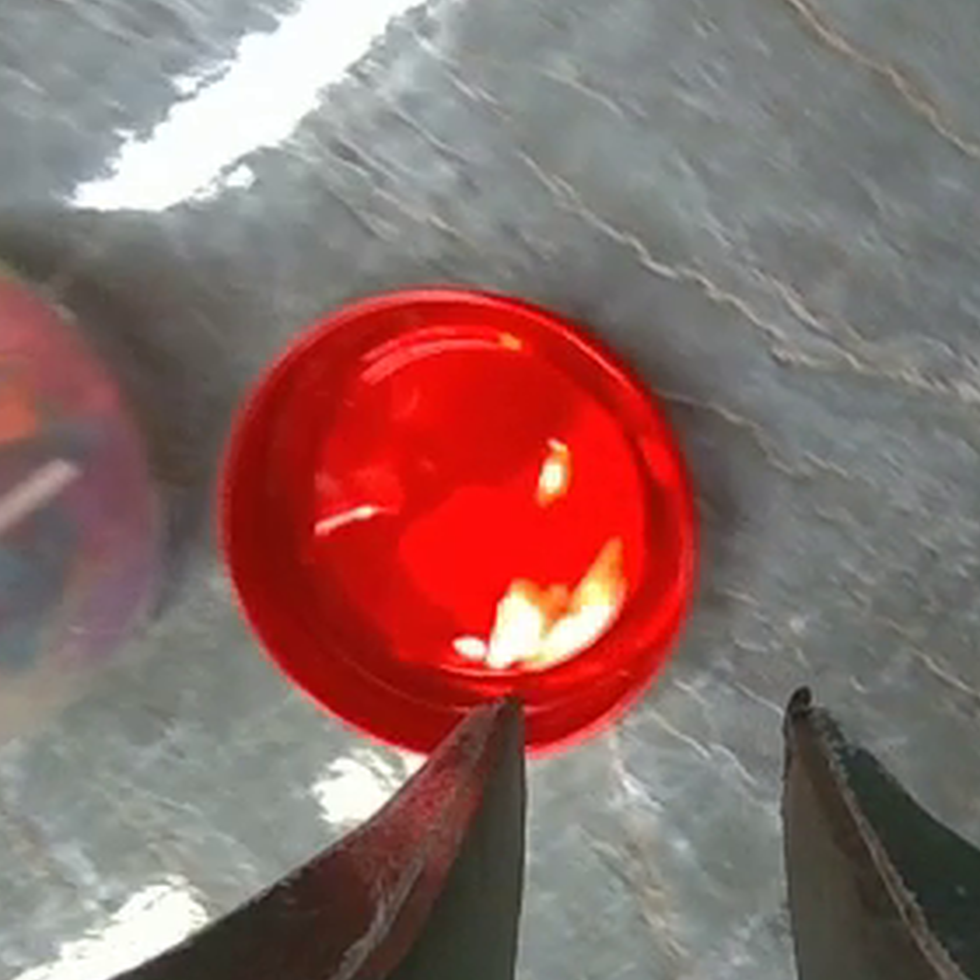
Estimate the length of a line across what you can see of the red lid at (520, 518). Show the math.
Real size ≈ 6.4 cm
Edges: (222, 527), (691, 513)
Size in the image = √((691 − 222)² + (527 − 513)²) = 469 px
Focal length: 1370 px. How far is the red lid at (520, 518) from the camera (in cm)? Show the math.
Depth = focal length × real size / size in the image = 1370 × 6.4 / 469 = 18.7 cm
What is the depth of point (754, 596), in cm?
19.1
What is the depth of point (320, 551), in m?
0.20
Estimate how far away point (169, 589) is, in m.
0.20
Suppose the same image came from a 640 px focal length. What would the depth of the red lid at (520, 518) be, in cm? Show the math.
Depth = focal length × real size / size in the image = 640 × 6.4 / 469 = 8.7 cm
